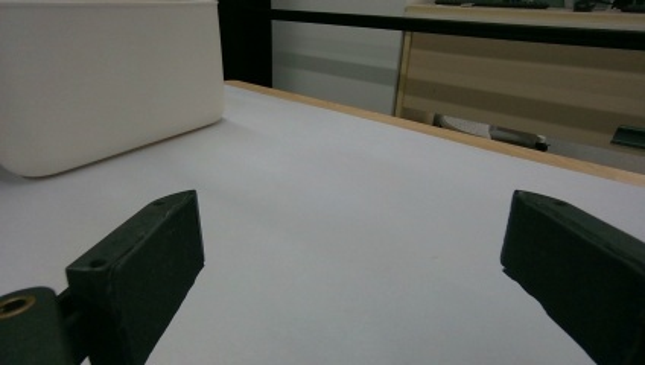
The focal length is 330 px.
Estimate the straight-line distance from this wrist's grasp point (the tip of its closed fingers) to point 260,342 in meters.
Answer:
0.103

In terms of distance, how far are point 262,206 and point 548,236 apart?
229 mm

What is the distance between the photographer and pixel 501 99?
1.295 metres

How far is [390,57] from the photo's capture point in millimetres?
1457

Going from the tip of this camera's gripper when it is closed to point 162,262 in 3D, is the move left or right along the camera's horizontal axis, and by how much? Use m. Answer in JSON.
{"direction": "left", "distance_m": 0.044}

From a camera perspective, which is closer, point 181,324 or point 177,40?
point 181,324

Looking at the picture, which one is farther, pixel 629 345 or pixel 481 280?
pixel 481 280

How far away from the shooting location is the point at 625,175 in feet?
1.242

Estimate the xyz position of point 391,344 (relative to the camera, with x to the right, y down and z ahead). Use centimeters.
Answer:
(3.7, 8.4, 17.2)

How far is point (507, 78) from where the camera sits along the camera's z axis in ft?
4.110

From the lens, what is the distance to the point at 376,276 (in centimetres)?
21.4

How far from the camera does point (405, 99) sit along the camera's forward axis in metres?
1.537

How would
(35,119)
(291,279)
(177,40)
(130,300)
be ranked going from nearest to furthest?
(130,300) < (291,279) < (35,119) < (177,40)

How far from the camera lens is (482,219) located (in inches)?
10.59

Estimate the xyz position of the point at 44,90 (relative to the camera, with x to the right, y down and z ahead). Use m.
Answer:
(-0.236, -0.080, 0.280)

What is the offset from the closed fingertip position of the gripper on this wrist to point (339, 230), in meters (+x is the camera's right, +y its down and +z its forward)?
(0.005, 0.028, 0.142)

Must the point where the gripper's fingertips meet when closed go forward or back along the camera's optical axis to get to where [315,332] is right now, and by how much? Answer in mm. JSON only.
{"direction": "forward", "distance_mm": 65}

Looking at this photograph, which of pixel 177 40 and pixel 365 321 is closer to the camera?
pixel 365 321

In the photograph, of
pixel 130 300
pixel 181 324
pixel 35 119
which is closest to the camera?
pixel 130 300

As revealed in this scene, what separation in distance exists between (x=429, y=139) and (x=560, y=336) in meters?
0.281

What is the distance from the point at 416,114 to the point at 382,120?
4.234ft

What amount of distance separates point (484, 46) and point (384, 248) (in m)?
1.307

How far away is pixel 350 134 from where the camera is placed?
429mm

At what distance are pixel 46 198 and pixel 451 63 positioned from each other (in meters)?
1.413

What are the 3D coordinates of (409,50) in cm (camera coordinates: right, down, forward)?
(38.7, -57.8, 143.5)

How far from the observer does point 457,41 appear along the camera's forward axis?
1309 mm

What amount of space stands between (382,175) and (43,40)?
0.314m
